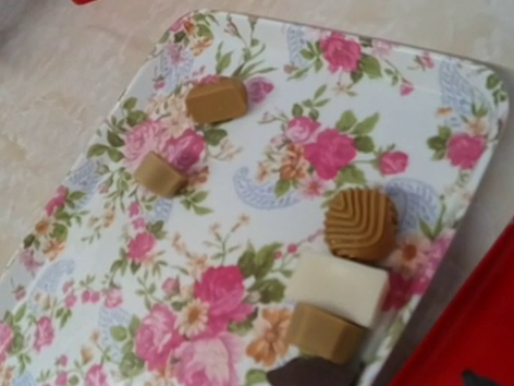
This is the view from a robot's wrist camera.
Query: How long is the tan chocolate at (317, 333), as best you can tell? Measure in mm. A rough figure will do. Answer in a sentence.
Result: The longest side of the tan chocolate at (317, 333) is approximately 26 millimeters.
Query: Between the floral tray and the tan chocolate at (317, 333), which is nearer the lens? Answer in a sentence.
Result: From the camera's viewpoint, the closer of the tan chocolate at (317, 333) and the floral tray is the tan chocolate.
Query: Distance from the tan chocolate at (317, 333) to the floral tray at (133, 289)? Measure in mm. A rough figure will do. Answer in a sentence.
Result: Between the floral tray at (133, 289) and the tan chocolate at (317, 333), the distance is 112 millimeters.
